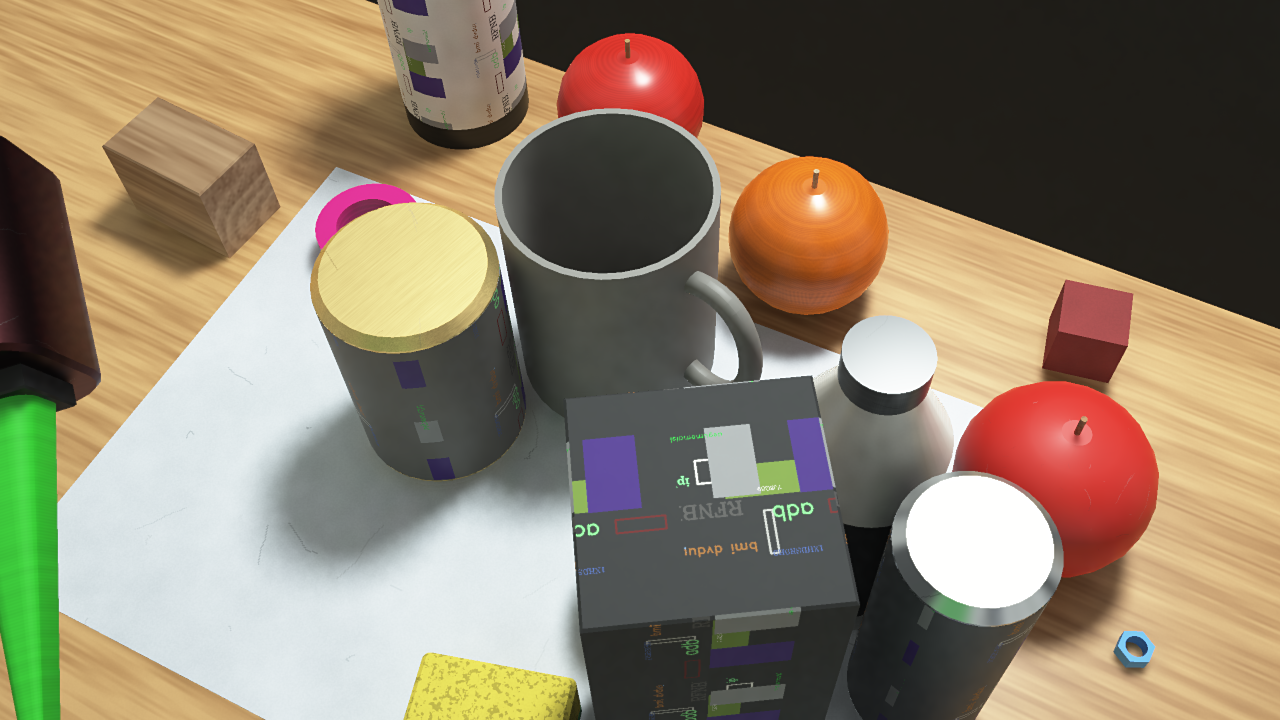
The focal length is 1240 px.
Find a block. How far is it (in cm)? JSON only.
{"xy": [193, 176], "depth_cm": 59.4}
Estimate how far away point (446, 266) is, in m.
0.480
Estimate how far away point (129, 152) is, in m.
0.604
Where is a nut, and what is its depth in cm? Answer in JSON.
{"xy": [1138, 640], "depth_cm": 49.9}
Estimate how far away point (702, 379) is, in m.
0.542
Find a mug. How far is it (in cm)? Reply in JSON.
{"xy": [617, 222], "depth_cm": 57.8}
